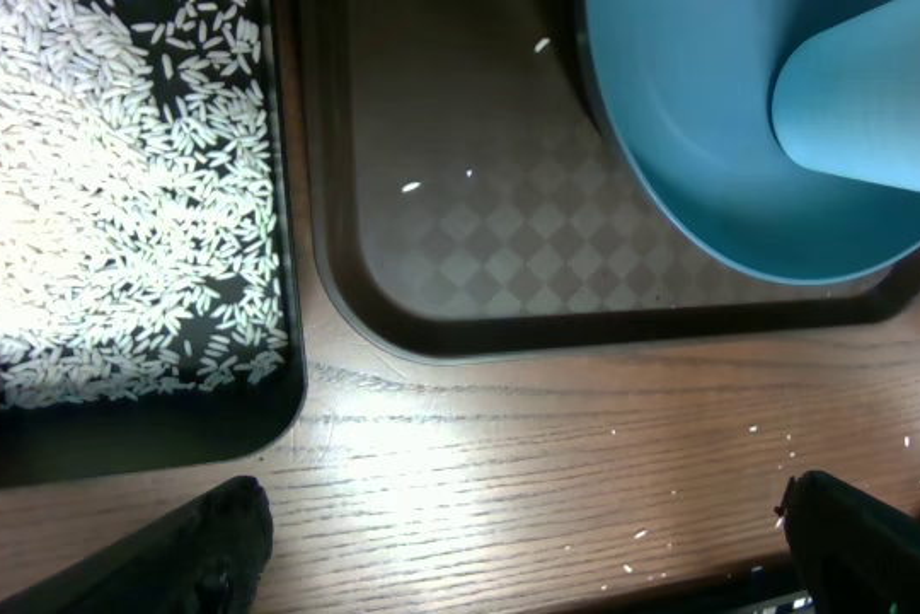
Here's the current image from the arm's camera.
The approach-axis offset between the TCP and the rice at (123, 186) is 104 mm.
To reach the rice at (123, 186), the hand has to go left.
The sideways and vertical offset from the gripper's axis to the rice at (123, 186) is 128 mm left and 30 mm up.
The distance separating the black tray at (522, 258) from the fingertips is 140 mm.
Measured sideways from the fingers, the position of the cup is 119 mm right.
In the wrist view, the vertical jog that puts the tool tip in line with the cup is 57 mm up.
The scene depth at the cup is 164 mm.
